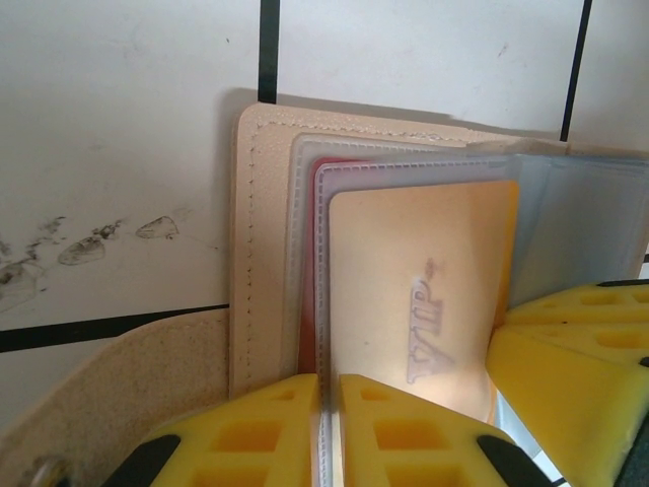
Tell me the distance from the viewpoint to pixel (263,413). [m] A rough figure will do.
0.07 m
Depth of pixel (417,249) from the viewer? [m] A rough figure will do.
0.10 m
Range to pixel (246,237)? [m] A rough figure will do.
0.08 m
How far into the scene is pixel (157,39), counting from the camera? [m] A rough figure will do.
0.07 m
